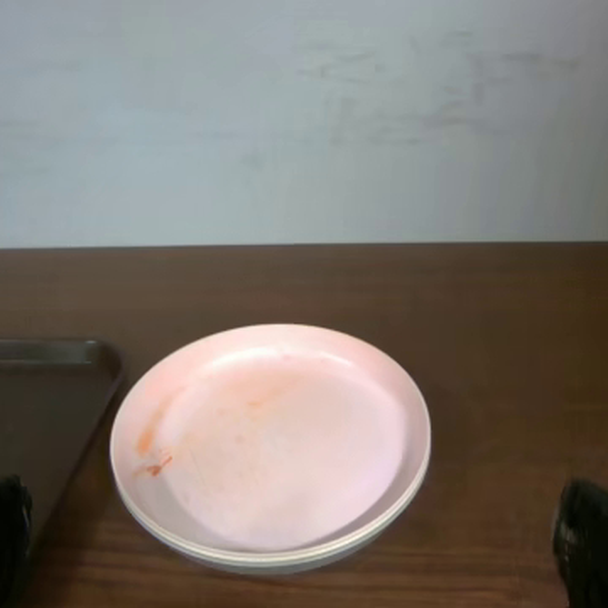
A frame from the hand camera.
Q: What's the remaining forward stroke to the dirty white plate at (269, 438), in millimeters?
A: Roughly 203 mm
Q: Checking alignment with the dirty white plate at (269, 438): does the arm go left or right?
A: Left
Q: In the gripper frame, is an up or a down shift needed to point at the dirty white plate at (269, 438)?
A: Down
